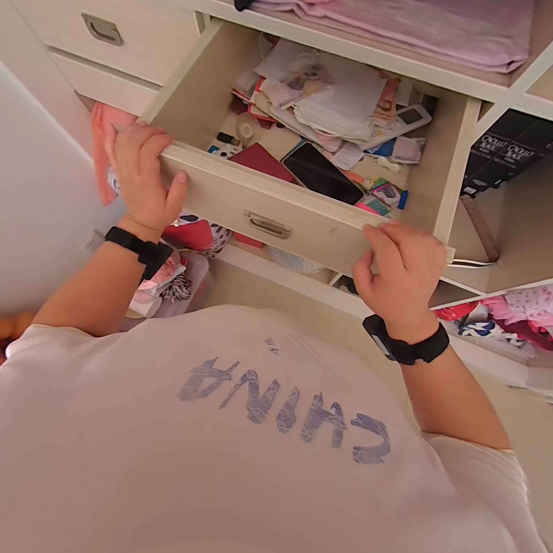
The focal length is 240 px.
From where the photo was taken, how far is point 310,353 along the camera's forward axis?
260 millimetres

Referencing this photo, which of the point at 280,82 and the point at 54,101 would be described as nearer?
the point at 280,82

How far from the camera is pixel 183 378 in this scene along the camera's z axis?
0.192 meters

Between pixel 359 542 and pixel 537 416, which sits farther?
pixel 537 416

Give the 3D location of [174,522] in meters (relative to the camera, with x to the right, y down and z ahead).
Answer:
(-0.052, 0.124, 0.119)

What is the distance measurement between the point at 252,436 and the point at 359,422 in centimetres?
10.0

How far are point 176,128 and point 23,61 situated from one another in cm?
56.5

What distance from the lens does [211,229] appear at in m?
1.001

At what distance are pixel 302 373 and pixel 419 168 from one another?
0.453 metres

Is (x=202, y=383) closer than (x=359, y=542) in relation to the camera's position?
No

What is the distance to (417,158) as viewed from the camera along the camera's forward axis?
458mm

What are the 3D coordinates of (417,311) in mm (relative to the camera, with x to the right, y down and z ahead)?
(167, 42, 280)

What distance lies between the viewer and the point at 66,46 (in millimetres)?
590

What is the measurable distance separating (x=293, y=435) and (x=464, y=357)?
1.601 m

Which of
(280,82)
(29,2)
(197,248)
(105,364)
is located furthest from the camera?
(197,248)

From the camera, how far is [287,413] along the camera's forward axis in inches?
7.58

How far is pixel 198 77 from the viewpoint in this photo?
1.263 feet

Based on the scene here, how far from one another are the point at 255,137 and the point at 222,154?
8.7 centimetres

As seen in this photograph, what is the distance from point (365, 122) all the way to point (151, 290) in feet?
2.898

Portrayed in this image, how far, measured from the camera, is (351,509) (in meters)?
0.152

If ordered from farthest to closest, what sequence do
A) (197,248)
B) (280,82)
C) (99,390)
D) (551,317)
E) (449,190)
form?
(197,248) > (551,317) > (280,82) > (449,190) > (99,390)

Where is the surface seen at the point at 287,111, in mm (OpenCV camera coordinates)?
(21, -311, 445)

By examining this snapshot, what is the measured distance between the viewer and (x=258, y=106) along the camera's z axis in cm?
46.1
